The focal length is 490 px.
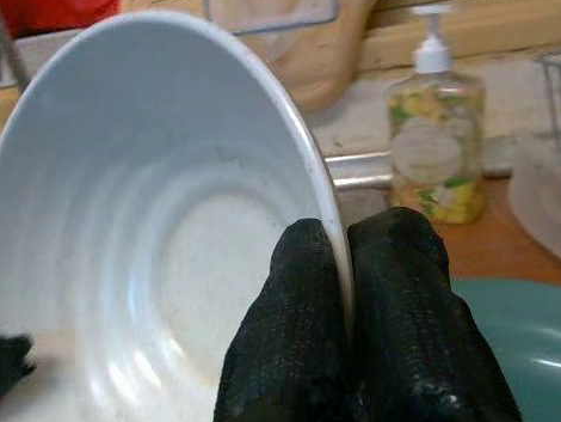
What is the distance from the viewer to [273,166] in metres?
0.14

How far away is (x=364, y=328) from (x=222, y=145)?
0.328ft

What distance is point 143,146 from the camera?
0.18 m

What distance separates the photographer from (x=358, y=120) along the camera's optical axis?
1.712 feet

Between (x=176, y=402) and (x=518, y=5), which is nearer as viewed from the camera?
(x=176, y=402)

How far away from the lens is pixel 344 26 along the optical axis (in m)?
0.48

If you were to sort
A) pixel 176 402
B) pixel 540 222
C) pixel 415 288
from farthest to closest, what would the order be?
1. pixel 540 222
2. pixel 176 402
3. pixel 415 288

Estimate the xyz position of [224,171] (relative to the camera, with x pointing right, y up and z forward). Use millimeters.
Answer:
(-19, 13, 162)

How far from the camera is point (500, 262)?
34.9 cm

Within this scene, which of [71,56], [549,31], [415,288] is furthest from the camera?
[549,31]

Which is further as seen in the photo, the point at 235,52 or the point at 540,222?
the point at 540,222

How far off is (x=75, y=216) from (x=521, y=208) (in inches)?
13.08

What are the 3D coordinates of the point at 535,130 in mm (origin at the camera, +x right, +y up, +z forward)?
(267, 84, 485)

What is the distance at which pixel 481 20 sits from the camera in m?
0.47

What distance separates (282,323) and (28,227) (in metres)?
0.16

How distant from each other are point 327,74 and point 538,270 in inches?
11.02

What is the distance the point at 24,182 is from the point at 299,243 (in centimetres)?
14.8

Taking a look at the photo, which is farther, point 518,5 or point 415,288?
point 518,5

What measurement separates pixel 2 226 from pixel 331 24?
0.38m

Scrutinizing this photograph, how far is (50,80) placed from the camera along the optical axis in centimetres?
15.7

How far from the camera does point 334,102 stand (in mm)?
513

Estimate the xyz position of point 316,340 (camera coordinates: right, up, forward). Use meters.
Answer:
(0.005, -0.017, 0.062)

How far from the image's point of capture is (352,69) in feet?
1.64
